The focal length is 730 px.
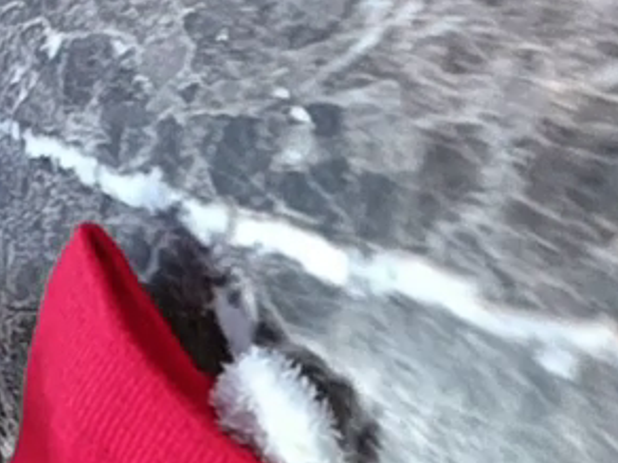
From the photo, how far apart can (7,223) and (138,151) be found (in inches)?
2.32

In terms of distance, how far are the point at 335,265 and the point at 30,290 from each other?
0.09 meters

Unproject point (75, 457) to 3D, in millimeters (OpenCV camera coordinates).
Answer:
(-38, 36, 110)

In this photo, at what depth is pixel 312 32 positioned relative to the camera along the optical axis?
10.6 centimetres

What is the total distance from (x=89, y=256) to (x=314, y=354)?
39mm

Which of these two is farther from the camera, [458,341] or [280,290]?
[280,290]

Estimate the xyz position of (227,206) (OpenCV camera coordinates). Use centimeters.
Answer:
(-1.3, -0.4, 11.5)

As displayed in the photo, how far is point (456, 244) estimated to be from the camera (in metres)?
0.09

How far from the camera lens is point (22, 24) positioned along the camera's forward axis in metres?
0.18

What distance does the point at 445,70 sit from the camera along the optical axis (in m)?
0.09

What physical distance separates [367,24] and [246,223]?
35 mm

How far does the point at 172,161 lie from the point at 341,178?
0.127 feet

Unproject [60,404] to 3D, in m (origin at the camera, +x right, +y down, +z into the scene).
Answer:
(-0.041, 0.028, 0.111)

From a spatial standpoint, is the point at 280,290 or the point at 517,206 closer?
the point at 517,206

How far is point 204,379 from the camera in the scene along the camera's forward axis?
0.10 meters

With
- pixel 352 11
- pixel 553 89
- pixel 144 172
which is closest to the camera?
pixel 553 89

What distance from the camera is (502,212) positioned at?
82 millimetres

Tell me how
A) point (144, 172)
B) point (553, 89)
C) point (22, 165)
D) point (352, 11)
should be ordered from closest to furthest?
point (553, 89) < point (352, 11) < point (144, 172) < point (22, 165)

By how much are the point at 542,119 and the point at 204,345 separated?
0.07m

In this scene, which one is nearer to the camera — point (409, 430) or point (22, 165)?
point (409, 430)

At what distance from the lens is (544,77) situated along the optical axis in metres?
0.08

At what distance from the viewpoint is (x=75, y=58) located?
0.15 m

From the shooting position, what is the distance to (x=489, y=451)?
8.0cm
